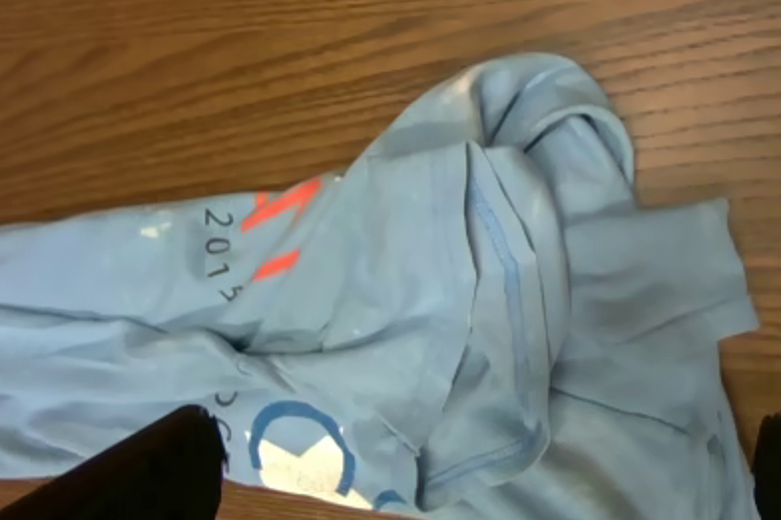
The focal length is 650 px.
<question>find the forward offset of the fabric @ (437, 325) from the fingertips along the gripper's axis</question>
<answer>About 17.5 centimetres, forward only.</answer>
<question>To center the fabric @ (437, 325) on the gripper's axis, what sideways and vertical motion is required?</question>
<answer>The sideways and vertical offset from the gripper's axis to the fabric @ (437, 325) is 2.4 centimetres to the left and 10.1 centimetres down.</answer>
